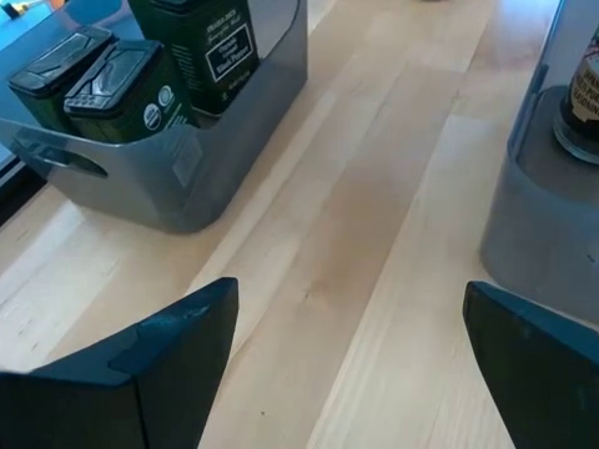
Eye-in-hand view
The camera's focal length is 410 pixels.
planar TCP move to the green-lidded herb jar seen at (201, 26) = Left: 8.1 centimetres; up: 8.8 centimetres
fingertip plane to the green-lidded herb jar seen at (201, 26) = 18.2 centimetres
